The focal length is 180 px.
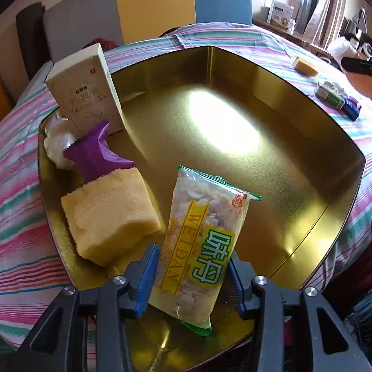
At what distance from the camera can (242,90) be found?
231 millimetres

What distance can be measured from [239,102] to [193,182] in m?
0.177

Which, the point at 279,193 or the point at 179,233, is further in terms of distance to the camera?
the point at 279,193

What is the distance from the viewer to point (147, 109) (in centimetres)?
21.2

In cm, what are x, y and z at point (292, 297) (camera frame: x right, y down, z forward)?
(5.1, 5.2, 6.0)

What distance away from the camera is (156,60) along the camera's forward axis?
19.9 centimetres

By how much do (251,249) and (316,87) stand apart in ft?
1.275

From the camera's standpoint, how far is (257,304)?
0.060 m

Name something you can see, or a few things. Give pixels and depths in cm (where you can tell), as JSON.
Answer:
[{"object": "white wad", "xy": [56, 140], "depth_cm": 14.7}, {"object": "purple wrapper", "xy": [96, 155], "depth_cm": 13.6}, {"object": "standing cream box", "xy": [85, 89], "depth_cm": 12.1}, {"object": "gold tin tray", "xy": [294, 172], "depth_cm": 16.9}, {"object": "yellow sponge", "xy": [108, 218], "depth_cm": 11.4}, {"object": "clear snack packet", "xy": [205, 238]}]

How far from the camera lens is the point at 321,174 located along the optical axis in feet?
0.547

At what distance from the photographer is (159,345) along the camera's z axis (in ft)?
0.321

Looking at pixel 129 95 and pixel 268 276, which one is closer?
pixel 268 276

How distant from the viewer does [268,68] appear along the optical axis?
301 millimetres

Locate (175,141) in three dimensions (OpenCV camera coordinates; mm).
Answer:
(-11, -48, 185)

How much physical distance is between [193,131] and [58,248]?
0.172m

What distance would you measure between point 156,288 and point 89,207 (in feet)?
0.252

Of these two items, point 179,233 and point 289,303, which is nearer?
point 289,303

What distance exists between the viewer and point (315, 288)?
2.25 inches
